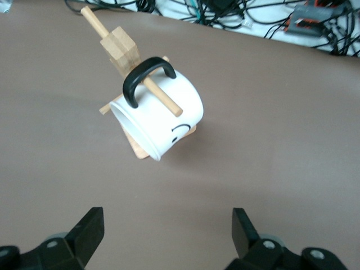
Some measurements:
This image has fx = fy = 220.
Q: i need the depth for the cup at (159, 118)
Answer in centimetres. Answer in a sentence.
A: I'd estimate 24.5 centimeters.
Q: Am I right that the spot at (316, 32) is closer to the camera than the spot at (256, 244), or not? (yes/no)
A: no
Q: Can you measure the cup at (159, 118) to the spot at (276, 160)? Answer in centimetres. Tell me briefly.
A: Straight line: 39.5 centimeters.
